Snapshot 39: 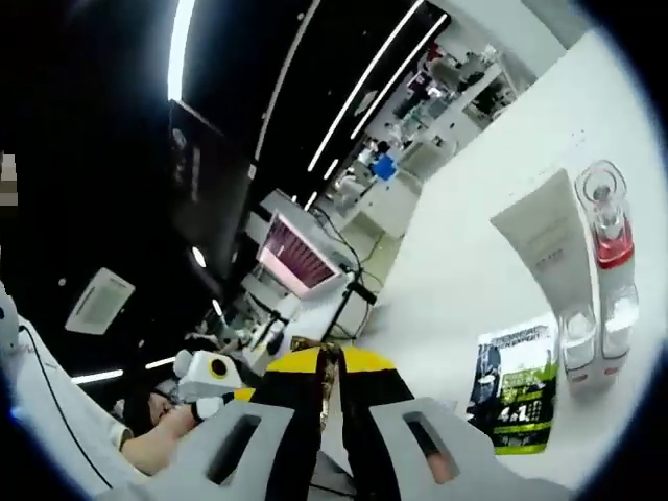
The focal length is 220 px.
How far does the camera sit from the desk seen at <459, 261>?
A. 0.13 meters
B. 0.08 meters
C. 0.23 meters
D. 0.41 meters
D.
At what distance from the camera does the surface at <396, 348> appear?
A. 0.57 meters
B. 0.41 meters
B.
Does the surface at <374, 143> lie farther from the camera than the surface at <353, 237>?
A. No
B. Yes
B.
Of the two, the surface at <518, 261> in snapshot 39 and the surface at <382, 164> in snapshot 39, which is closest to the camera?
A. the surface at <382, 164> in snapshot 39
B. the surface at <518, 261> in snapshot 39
B.
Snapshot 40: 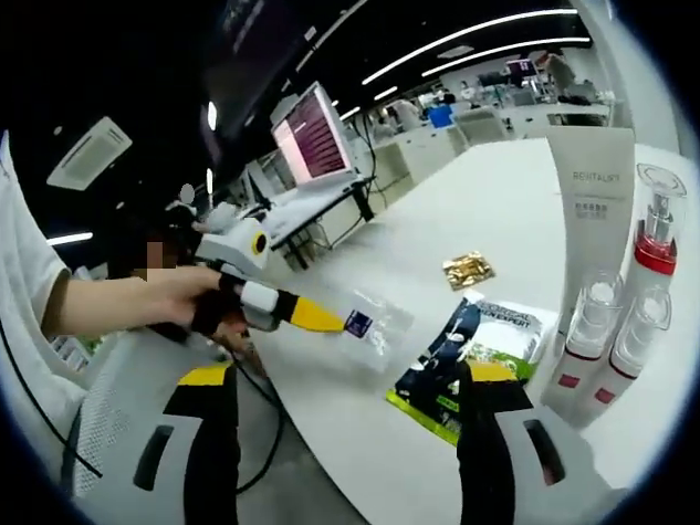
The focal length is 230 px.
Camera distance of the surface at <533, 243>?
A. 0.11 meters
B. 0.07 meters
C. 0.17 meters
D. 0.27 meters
D.
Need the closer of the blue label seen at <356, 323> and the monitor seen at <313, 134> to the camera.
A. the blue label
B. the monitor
A.
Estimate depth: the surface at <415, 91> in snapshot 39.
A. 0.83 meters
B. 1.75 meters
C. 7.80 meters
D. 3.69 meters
D.
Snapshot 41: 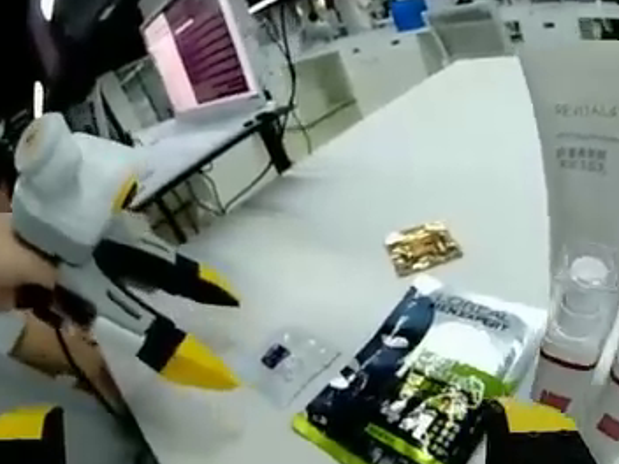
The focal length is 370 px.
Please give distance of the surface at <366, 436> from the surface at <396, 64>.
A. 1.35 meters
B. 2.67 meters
B.
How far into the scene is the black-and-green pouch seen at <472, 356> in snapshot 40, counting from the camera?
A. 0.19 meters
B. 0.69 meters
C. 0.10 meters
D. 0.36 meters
A.
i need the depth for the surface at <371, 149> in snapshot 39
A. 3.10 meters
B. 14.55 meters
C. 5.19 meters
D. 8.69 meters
C.
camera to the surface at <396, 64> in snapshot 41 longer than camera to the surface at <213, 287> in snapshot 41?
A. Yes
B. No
A.
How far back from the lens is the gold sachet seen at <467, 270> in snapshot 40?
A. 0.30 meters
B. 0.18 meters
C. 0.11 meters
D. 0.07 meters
A.
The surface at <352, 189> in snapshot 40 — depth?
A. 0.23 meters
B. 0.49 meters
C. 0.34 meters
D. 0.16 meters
B.
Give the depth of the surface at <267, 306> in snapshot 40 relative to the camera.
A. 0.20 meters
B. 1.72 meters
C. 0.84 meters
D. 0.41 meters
A.
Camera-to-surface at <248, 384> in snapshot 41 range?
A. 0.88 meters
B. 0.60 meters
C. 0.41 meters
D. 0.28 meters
D.
